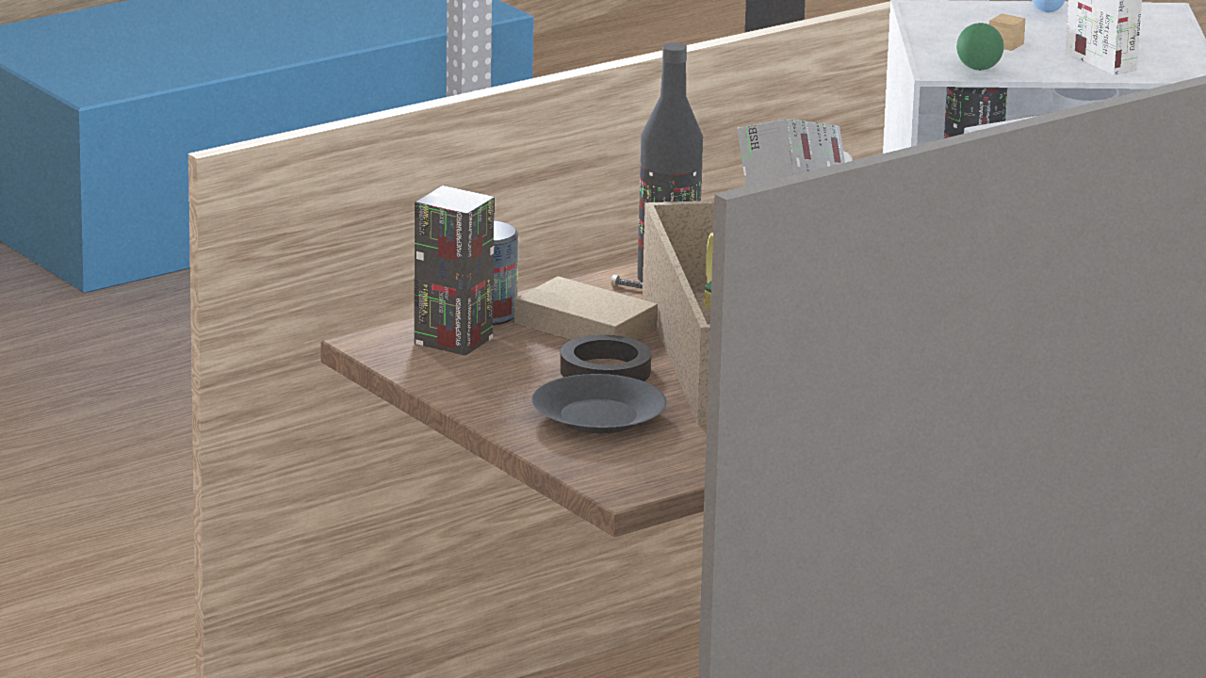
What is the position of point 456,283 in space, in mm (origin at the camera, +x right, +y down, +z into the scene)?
(-172, -65, 5168)

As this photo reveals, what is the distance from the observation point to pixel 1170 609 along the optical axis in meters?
5.111

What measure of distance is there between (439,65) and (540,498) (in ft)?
5.763

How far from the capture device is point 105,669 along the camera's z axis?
5.953m

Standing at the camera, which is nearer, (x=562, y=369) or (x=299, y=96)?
(x=562, y=369)

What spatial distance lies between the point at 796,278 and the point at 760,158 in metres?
0.528

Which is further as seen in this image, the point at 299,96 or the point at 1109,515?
the point at 299,96

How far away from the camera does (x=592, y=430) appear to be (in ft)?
16.363

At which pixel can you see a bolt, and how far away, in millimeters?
(626, 282), 5400 millimeters

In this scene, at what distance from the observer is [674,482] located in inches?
191.93

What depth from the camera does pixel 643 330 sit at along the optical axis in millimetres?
5258

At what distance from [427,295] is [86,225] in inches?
81.43

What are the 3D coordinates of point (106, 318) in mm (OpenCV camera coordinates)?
(-802, -33, 7107)

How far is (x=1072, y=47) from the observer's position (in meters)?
5.304

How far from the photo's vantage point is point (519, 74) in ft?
24.928

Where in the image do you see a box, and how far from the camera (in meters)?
(583,311), 5.245 meters

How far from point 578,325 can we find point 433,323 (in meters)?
0.173

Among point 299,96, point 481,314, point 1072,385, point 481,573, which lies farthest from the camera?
point 299,96

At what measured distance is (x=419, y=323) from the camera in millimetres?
5213
